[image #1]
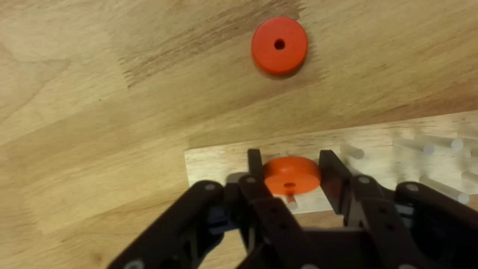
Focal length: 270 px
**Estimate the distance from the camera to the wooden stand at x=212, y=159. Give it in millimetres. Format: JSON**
{"value_mm": 199}

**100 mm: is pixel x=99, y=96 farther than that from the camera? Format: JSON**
{"value": true}

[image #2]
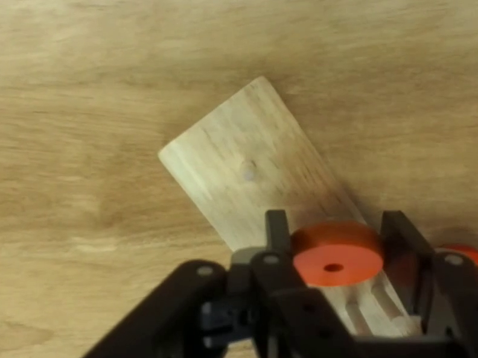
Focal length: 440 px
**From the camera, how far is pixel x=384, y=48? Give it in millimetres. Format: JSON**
{"value_mm": 184}

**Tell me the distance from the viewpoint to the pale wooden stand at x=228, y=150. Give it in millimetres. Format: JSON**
{"value_mm": 181}

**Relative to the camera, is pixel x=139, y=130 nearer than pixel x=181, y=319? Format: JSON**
{"value": false}

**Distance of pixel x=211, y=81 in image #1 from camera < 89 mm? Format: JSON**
{"value": false}

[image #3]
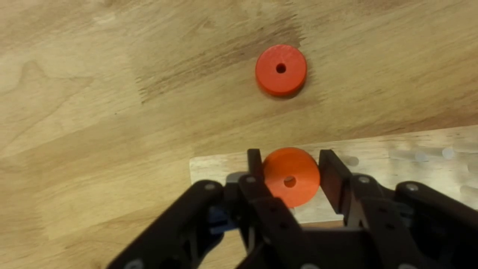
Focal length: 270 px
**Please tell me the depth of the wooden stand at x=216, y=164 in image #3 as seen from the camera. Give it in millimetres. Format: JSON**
{"value_mm": 209}

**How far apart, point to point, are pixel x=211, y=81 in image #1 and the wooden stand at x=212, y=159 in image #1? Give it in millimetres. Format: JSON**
{"value_mm": 56}

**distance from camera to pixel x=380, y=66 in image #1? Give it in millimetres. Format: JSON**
{"value_mm": 186}

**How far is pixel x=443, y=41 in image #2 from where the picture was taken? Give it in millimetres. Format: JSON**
{"value_mm": 184}

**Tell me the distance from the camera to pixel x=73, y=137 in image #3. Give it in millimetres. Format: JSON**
{"value_mm": 224}

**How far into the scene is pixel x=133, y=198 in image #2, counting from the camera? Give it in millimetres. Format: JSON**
{"value_mm": 196}

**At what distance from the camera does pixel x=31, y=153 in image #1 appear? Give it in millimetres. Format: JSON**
{"value_mm": 209}

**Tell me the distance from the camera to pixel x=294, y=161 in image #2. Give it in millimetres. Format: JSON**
{"value_mm": 185}

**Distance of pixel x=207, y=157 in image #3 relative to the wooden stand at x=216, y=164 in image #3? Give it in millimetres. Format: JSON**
{"value_mm": 9}

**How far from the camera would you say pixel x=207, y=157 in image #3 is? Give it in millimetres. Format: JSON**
{"value_mm": 210}

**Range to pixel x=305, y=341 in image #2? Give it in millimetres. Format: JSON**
{"value_mm": 85}

